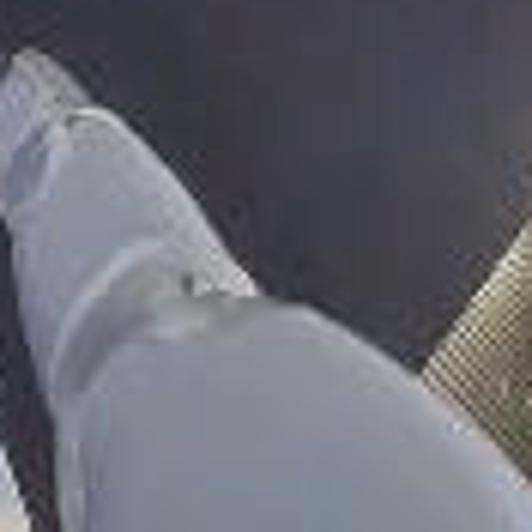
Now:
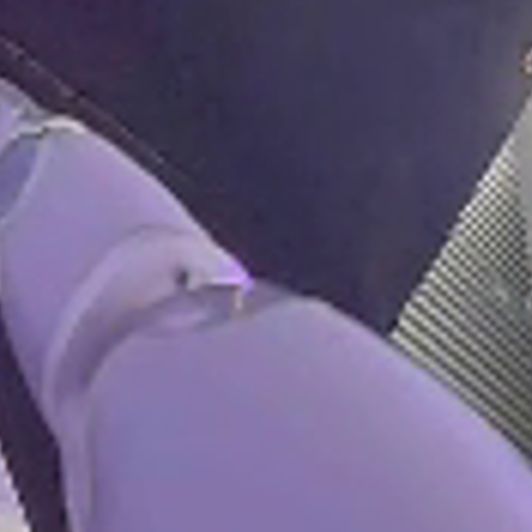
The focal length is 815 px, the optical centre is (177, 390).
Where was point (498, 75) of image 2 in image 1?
[513, 175]
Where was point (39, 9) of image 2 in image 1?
[70, 59]
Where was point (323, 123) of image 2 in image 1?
[337, 204]
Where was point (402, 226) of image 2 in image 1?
[407, 313]
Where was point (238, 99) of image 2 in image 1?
[256, 170]
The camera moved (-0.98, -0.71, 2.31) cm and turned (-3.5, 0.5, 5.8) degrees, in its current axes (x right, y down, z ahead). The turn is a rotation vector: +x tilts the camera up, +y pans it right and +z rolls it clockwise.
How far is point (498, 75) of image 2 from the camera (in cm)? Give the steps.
In image 1: (513, 175)
Lens distortion: too large to triangulate
Depth by eye ≈ 111.9 cm
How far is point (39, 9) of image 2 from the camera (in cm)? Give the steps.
In image 1: (70, 59)
Lens distortion: too large to triangulate
Depth by eye ≈ 92.6 cm
